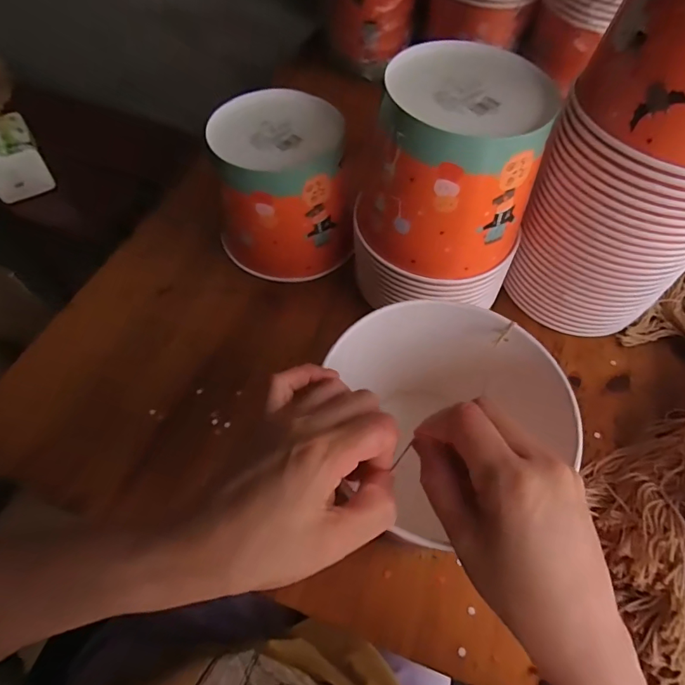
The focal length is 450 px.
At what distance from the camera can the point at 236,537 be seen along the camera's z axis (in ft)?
0.682

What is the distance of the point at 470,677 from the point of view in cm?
31.9

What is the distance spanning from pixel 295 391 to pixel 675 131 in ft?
0.981

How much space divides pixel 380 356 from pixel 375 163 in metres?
0.159

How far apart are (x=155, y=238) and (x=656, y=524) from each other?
57.5 centimetres

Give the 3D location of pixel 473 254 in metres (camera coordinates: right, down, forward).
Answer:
(0.113, -0.076, 0.375)

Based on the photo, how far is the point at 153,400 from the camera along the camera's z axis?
1.413 ft

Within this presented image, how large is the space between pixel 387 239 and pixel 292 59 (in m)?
0.555

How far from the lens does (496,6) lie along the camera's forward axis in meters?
0.564

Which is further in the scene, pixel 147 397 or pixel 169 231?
pixel 169 231

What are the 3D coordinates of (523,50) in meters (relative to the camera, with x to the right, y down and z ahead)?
(0.273, -0.440, 0.640)

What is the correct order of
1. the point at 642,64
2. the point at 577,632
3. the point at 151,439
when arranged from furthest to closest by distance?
the point at 151,439 → the point at 642,64 → the point at 577,632

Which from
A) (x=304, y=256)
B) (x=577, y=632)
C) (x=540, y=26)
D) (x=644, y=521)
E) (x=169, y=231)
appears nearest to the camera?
(x=577, y=632)

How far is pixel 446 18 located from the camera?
59.7 cm

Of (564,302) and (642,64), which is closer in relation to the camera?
(642,64)

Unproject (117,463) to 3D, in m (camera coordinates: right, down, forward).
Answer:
(-0.195, 0.104, 0.407)

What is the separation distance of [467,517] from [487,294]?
304 millimetres

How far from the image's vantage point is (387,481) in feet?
0.797

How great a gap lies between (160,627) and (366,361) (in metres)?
0.336

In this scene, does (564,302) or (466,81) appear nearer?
(466,81)

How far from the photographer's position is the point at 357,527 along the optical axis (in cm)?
21.8

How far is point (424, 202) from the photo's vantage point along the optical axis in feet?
1.110

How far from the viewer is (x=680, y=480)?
344 mm
